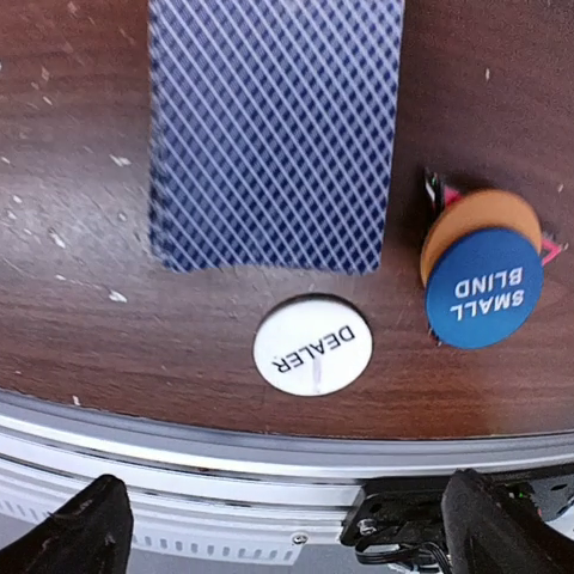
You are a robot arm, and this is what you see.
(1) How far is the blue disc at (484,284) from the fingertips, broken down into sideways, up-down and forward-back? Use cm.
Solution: 7.0 centimeters right, 3.5 centimeters up, 5.7 centimeters forward.
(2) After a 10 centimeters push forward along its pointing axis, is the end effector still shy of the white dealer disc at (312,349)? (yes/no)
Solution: No.
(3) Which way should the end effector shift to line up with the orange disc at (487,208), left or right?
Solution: Right.
